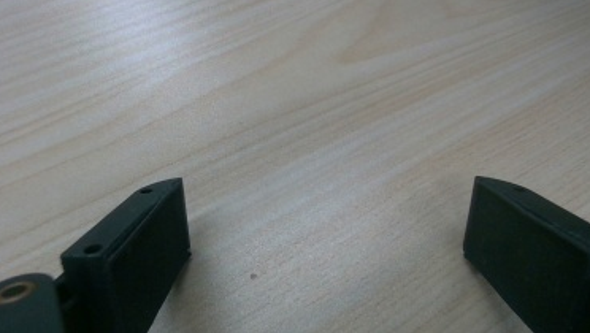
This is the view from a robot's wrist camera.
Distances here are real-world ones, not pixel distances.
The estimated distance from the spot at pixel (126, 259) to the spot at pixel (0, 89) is 0.118 meters.
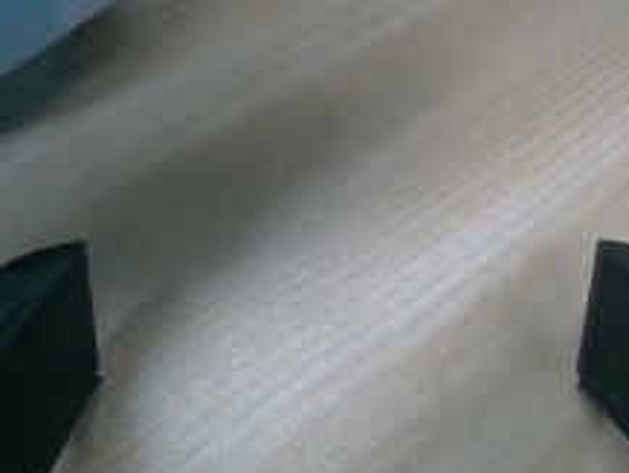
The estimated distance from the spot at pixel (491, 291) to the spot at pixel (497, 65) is 0.055 meters.
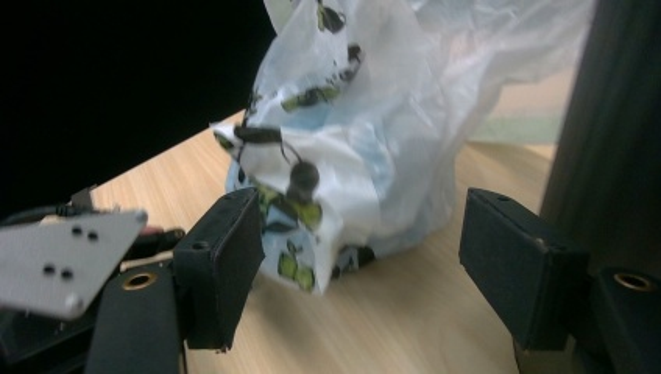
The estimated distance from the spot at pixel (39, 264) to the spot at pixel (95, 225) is 0.027 meters.
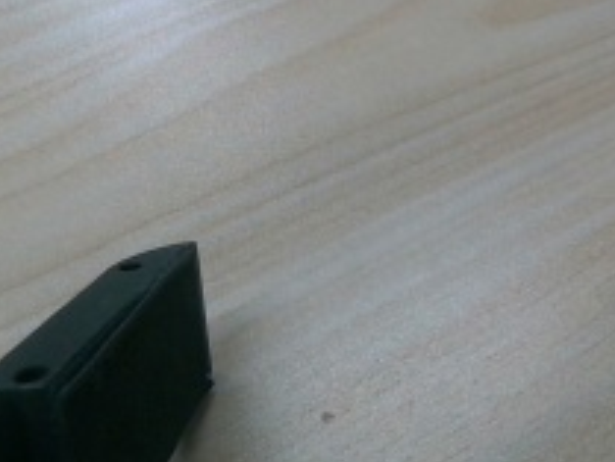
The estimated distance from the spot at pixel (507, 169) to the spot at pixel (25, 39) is 0.107 meters.
